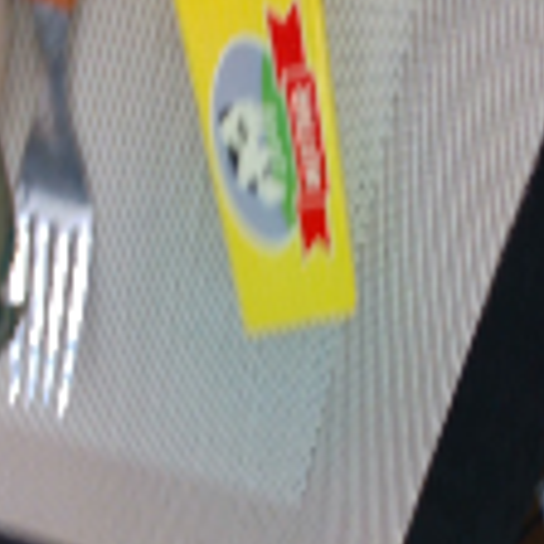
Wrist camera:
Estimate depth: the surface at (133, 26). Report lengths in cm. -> 18.7 cm
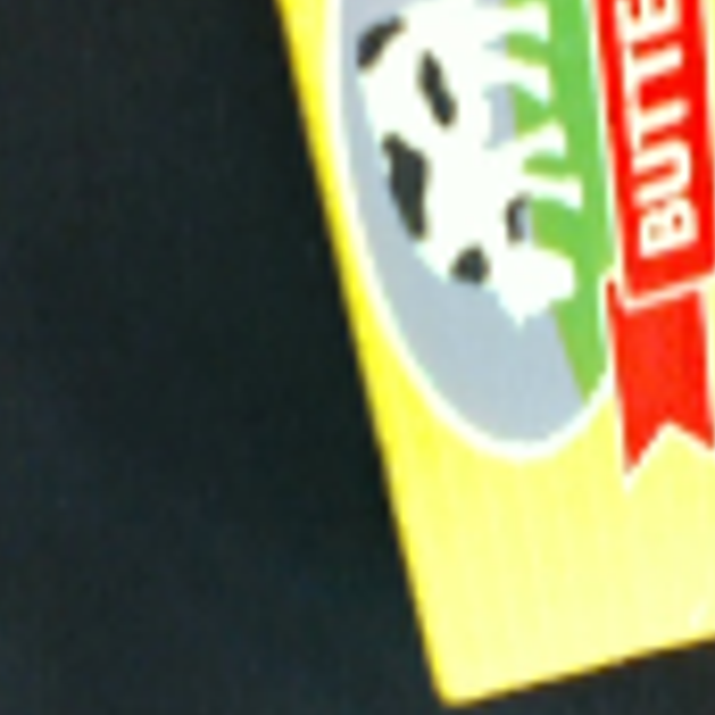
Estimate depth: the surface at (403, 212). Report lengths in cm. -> 8.1 cm
